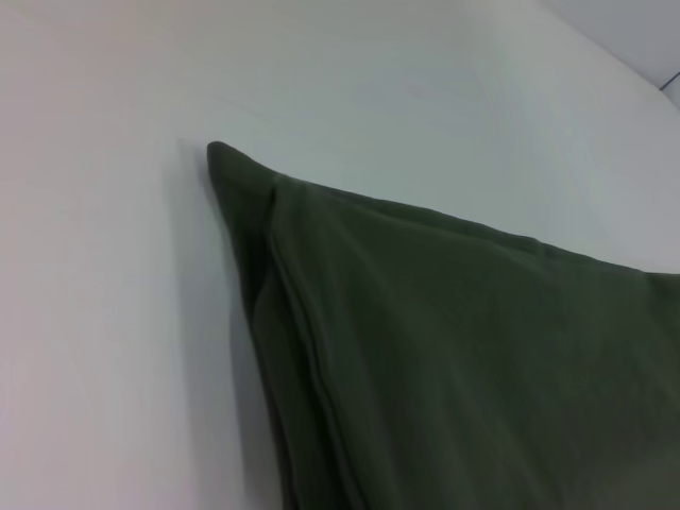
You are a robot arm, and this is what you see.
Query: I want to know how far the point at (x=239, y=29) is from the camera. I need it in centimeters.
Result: Maybe 38.5 cm.
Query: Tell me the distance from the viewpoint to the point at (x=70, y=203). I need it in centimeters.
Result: Estimated at 23.4 cm.
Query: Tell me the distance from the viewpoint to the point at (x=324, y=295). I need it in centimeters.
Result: 25.8 cm, roughly.
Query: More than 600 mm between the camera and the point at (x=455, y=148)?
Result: no
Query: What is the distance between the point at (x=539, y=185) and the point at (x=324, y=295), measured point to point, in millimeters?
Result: Estimated: 307 mm.
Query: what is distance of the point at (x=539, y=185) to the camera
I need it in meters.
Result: I'd estimate 0.507 m.
